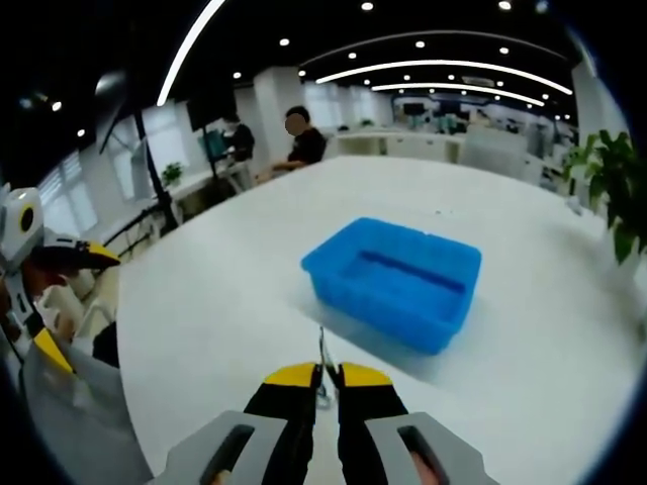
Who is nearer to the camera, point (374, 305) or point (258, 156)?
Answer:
Point (374, 305).
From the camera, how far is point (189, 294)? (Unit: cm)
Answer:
29.6 centimetres.
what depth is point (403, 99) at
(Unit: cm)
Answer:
418.4 centimetres.
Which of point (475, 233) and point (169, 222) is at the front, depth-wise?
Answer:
Point (475, 233).
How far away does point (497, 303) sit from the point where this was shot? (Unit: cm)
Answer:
19.2 centimetres.
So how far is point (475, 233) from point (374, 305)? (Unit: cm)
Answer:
26.9 centimetres.
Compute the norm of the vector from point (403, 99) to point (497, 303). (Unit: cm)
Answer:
603.4 centimetres.
